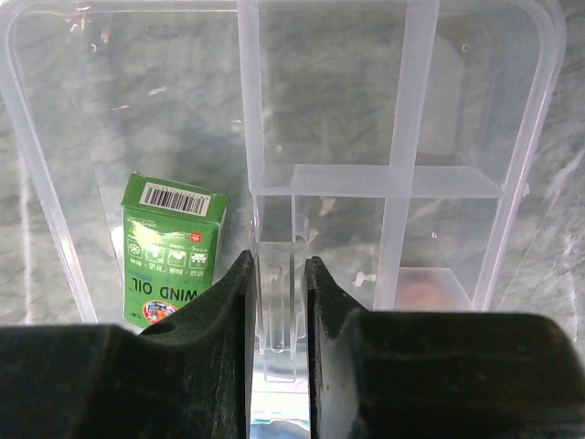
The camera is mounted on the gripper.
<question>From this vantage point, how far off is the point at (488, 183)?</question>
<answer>~14.3 centimetres</answer>
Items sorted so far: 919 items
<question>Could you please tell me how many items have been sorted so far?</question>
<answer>919 items</answer>
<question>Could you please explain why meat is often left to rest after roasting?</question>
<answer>Resting helps the meat keep more of its juices when it is cut.</answer>
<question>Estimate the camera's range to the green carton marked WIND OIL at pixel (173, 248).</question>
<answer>~12.6 centimetres</answer>
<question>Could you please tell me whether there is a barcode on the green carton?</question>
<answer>Yes, there is.</answer>
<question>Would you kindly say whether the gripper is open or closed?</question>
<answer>Slightly open</answer>
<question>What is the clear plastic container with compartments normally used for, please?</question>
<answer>Sorting and storing small items</answer>
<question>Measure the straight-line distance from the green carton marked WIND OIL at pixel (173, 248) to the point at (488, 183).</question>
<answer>~12.4 centimetres</answer>
